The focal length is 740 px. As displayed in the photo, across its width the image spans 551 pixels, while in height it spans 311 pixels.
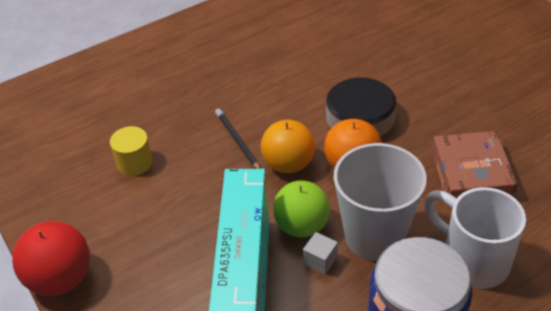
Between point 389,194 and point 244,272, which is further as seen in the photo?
point 389,194

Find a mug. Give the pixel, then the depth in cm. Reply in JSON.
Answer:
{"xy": [484, 222], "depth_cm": 76.7}

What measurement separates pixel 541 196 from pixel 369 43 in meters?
0.331

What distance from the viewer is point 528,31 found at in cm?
102.6

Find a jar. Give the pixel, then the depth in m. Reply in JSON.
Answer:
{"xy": [418, 306], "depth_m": 0.606}

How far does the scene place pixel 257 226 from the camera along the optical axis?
2.292 feet

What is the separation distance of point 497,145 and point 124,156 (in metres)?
0.427

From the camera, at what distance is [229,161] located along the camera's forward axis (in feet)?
2.892

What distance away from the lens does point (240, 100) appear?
0.956 meters

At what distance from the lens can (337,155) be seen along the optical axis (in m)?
0.821

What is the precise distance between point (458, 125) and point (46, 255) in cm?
50.3

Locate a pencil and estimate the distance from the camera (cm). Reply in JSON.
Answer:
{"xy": [237, 139], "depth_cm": 89.6}

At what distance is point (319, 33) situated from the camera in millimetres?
1047

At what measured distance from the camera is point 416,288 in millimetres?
617

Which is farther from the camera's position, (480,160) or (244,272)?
(480,160)

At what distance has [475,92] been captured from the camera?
0.945 meters

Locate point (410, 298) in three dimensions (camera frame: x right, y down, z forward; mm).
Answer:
(112, 119, 611)

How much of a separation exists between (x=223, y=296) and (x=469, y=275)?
213 mm

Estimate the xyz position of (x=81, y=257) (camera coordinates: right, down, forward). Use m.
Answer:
(-0.194, 0.102, 0.736)

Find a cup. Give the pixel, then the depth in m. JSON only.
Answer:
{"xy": [378, 189], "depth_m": 0.787}
